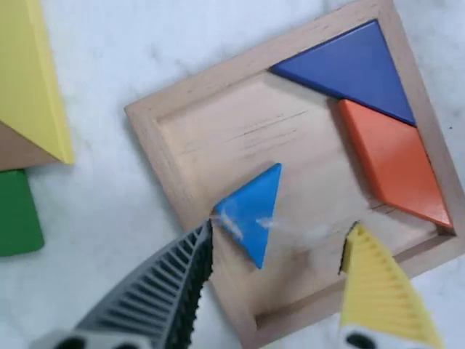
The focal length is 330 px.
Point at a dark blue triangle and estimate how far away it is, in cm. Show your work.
Pixel: (243, 212)
Edges: (216, 204), (272, 216)
Size in the image = sqrt((272 - 216)**2 + (216 - 204)**2) = 57 px
True size ~ 2.6 cm
Distance = focal length * true size / size in the image = 330 * 2.6 / 57 = 15.1 cm
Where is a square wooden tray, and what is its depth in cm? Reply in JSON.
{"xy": [211, 131], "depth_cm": 14.5}
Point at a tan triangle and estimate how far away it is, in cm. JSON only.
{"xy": [19, 153], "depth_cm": 13.6}
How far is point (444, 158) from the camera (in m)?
0.144
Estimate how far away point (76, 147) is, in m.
0.145
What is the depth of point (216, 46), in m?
0.144
